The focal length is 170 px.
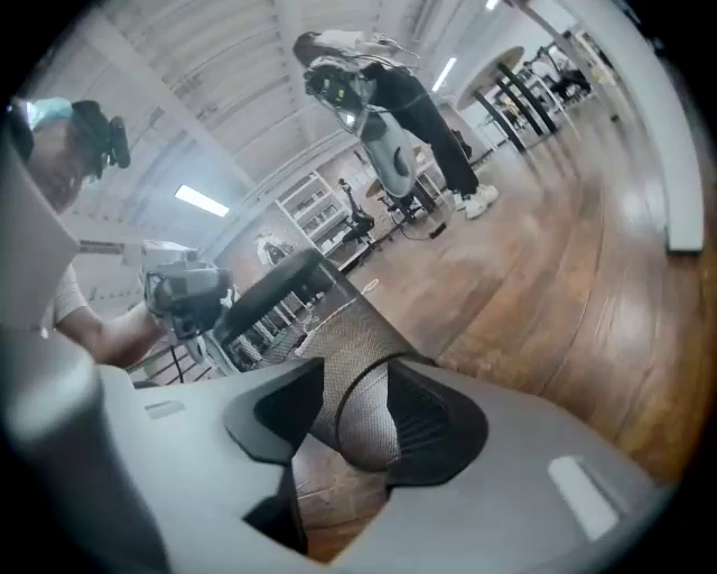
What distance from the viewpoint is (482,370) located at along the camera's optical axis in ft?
0.616

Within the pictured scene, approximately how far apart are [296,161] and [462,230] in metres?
3.773

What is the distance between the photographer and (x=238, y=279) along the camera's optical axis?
3171mm

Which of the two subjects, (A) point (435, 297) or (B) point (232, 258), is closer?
(A) point (435, 297)

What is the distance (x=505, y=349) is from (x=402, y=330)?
25.6cm

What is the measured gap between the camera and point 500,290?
269mm

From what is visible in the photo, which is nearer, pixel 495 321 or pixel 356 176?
pixel 495 321

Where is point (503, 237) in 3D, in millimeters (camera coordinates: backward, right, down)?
(-382, 402, -123)

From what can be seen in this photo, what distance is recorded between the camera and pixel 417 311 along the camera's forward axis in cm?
44.0

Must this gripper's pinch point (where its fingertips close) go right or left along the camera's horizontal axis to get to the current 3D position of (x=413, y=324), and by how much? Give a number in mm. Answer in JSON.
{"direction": "right", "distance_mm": 142}

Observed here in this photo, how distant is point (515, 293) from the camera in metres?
0.234

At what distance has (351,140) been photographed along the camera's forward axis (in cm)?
337.8

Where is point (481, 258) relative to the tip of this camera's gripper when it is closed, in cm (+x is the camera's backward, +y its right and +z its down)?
(-29.4, 33.7, -11.5)

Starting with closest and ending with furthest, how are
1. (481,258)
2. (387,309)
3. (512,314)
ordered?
(512,314), (481,258), (387,309)

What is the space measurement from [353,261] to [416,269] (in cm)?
242.8

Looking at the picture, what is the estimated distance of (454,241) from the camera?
64.3 centimetres

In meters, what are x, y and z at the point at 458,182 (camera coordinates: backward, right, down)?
(-0.643, 0.451, -0.451)

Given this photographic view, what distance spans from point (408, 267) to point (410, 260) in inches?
3.65

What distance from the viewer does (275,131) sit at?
2236 mm

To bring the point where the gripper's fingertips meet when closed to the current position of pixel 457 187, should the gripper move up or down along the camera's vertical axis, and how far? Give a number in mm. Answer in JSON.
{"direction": "up", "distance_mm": 488}

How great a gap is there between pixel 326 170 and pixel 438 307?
4.067 metres

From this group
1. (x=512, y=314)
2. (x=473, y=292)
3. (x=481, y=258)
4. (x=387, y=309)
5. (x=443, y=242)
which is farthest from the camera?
(x=443, y=242)

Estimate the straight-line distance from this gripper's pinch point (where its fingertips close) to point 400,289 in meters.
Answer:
0.572

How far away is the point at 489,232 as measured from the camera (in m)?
0.466

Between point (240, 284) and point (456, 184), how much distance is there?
3947 millimetres

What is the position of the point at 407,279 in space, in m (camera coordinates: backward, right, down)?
(-0.686, 0.197, -0.006)

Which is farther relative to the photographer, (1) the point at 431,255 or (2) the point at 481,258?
(1) the point at 431,255
